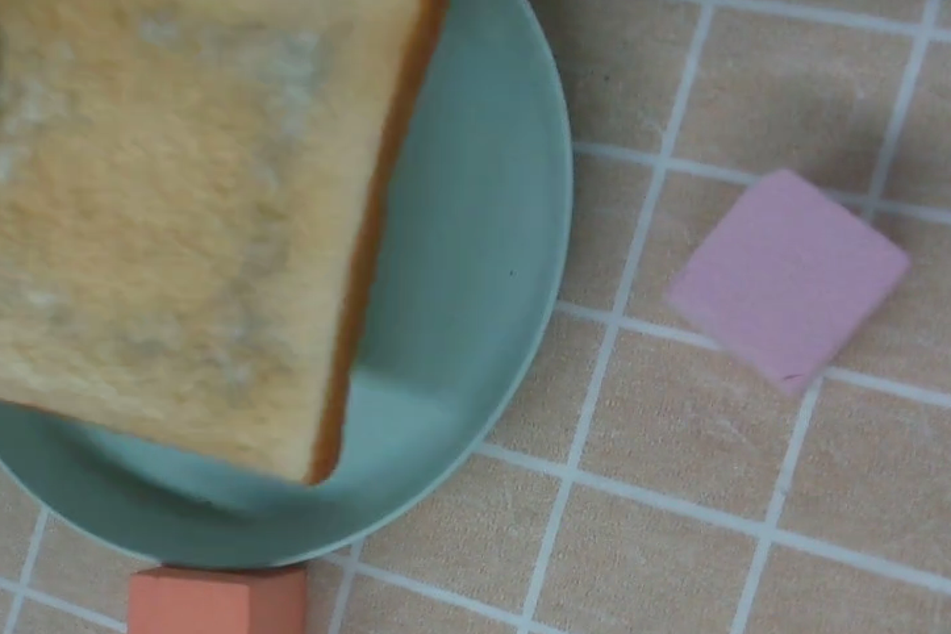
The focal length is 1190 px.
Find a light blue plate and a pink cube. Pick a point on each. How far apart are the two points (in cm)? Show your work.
Light blue plate: pixel (176, 508), depth ≈ 33.0 cm
Pink cube: pixel (789, 274), depth ≈ 24.8 cm
Offset across the image ≈ 14.8 cm
Depth offset = 33.0 − 24.8 = 8.2 cm
Straight-line distance = √(offset across the image² + depth offset²) = √(14.8² + 8.2²) = 16.9 cm
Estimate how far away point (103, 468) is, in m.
0.34
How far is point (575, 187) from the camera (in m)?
0.30
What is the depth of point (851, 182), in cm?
27.5
